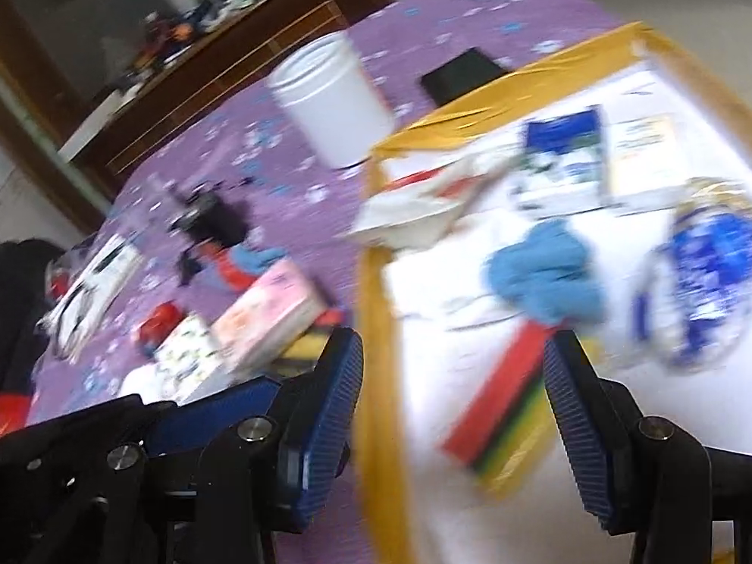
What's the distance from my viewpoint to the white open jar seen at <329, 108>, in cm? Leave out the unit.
40.0

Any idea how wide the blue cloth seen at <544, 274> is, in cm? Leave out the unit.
4.2

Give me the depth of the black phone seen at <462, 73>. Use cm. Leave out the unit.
46.2

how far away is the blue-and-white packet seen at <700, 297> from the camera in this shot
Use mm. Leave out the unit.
173

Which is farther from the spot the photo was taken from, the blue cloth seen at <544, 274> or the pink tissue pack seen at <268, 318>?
pink tissue pack

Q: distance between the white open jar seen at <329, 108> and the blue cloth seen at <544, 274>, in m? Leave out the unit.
0.272

